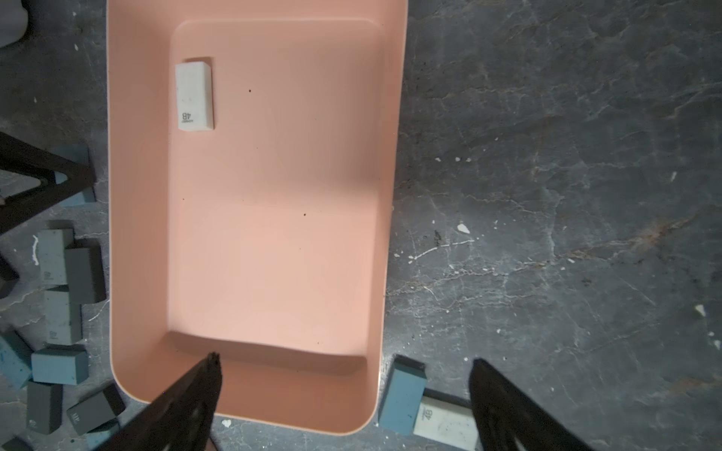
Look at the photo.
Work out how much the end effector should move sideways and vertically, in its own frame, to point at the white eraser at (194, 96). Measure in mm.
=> Left: 117 mm, then up: 84 mm
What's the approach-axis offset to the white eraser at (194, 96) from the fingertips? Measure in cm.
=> 14.7 cm
